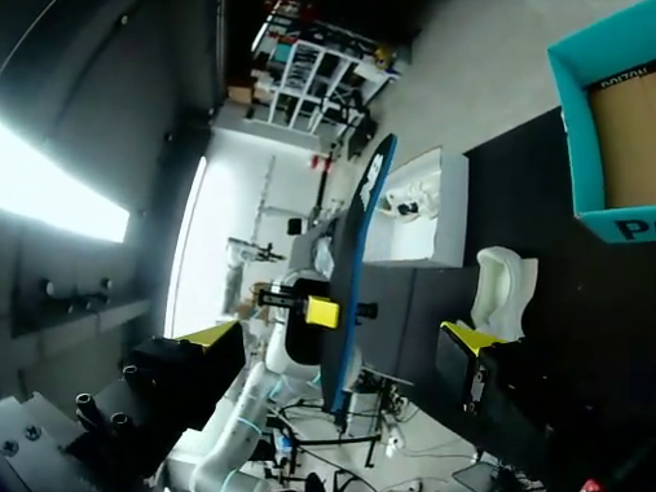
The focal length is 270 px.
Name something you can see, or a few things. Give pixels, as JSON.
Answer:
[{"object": "insole", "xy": [360, 250]}, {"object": "shoebox", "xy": [651, 119]}]

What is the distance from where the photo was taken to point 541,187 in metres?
0.402

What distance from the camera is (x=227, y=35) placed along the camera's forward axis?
3.071 metres

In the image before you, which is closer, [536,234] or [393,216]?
[536,234]

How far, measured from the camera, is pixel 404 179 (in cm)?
80.1

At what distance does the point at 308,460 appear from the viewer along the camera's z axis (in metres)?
3.215

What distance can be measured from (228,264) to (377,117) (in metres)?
2.922

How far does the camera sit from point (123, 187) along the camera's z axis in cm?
319.8

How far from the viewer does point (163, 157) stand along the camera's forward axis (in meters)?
4.337

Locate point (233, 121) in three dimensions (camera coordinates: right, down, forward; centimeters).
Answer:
(-188.4, -241.1, 475.6)

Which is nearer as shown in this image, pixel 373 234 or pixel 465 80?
pixel 373 234

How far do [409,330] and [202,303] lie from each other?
15.041 feet

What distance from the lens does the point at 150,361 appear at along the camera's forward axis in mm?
67

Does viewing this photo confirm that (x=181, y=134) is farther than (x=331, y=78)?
Yes

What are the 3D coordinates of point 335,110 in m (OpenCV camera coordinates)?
(0.106, -2.193, 4.081)

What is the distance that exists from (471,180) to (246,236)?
4.507 meters

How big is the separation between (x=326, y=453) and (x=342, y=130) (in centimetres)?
525.9

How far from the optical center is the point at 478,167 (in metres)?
0.592
